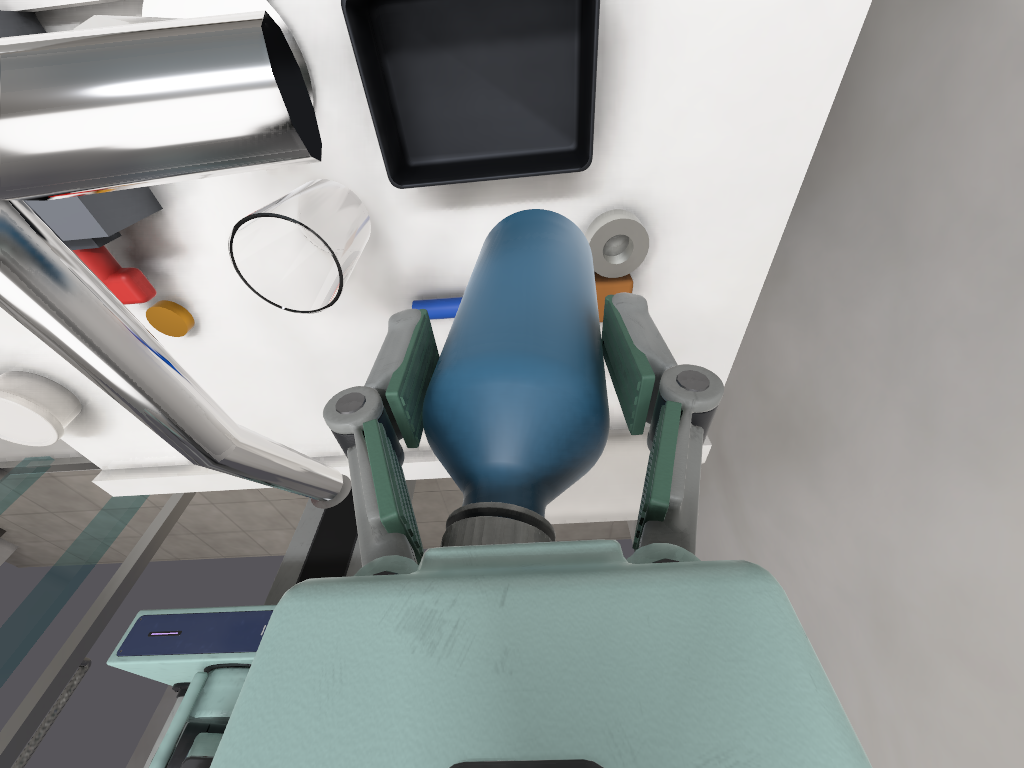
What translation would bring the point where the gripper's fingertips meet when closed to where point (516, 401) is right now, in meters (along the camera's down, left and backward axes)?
(0.017, 0.001, 0.035)

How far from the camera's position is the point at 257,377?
0.454m

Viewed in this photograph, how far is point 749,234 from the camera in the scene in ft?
1.132

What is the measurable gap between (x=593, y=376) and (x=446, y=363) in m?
0.043

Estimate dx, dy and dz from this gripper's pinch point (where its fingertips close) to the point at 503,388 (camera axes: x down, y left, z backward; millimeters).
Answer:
(14, 4, 34)

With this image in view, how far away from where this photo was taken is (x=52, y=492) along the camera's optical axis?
2.133 meters

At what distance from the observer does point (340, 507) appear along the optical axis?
3.821 ft

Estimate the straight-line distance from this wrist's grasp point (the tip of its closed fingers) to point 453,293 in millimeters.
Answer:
265

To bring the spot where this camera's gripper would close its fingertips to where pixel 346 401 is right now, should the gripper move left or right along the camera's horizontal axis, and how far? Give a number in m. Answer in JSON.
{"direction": "left", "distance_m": 0.046}

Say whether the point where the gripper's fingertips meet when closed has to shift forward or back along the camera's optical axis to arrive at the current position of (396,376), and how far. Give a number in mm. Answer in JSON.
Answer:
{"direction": "back", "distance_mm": 25}

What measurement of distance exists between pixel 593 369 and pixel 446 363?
0.044 meters

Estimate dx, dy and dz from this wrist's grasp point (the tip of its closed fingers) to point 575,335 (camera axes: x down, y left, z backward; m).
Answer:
(-0.002, -0.017, 0.016)

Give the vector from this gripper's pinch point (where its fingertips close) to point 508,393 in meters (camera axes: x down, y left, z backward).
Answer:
(0.015, 0.003, 0.035)

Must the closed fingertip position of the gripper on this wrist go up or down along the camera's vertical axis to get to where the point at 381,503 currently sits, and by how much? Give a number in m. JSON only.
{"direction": "down", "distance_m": 0.037}

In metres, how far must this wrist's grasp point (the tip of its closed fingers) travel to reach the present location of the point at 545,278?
0.026

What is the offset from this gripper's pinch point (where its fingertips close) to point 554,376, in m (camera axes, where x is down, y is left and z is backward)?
(0.011, -0.009, 0.033)

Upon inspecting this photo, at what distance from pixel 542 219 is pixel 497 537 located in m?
0.144

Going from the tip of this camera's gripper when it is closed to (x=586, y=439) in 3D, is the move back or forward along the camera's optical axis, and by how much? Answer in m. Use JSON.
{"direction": "back", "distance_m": 0.027}

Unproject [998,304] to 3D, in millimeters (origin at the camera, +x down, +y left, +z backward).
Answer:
(-86, -529, -422)

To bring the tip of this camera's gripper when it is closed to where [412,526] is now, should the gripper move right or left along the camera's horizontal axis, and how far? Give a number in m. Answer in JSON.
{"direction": "left", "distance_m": 0.025}
